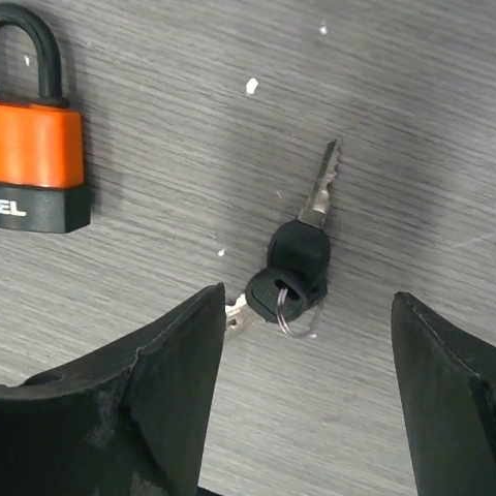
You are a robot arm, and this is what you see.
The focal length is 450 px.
Give me the depth of the key seen at <298, 264>. I need it in inches.
=> 6.3 inches
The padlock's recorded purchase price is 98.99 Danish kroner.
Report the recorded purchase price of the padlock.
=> 98.99 Danish kroner
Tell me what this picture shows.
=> Two black-headed keys on a metal ring lie on a grey wood-grain surface between dark gripper fingers, with part of an orange and black padlock at the left.
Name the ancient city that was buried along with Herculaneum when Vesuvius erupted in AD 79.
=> Pompeii
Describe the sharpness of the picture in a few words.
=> Slightly soft, low resolution
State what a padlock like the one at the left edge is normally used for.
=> It is used to lock things such as gates, lockers or chains so they can't be opened without permission.
